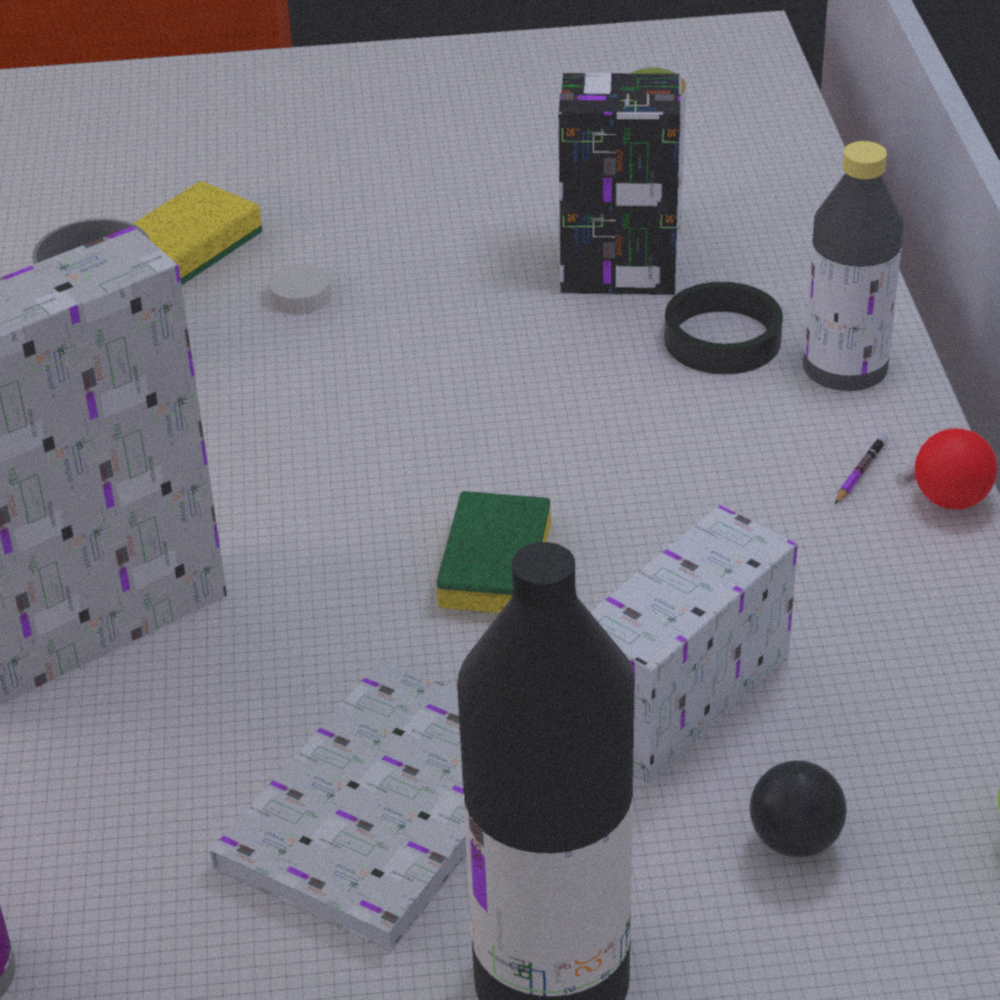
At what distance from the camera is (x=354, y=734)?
1339 millimetres

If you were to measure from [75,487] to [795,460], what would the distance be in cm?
52.9

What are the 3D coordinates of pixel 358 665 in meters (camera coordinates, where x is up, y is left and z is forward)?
(-0.108, 0.093, 1.411)

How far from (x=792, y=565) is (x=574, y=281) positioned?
1.469ft

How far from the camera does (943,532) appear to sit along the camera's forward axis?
149.6 cm

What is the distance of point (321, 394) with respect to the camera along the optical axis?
1638 millimetres

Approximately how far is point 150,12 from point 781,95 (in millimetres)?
704

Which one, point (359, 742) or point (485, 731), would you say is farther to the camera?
point (359, 742)

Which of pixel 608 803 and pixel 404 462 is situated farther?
pixel 404 462

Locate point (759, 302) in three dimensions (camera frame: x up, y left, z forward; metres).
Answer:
(0.154, -0.203, 1.684)

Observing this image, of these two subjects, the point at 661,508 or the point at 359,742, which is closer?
the point at 359,742

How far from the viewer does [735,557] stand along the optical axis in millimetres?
1335

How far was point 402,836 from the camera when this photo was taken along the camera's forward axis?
50.14 inches

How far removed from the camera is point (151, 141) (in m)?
1.94

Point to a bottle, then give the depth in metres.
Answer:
(548, 792), 1.052 metres

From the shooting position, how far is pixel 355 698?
53.65 inches

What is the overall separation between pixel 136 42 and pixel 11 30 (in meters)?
0.13

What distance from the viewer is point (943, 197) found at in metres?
1.76

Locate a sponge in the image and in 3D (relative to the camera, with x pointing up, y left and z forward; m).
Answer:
(201,227), at (0.224, 0.246, 1.773)
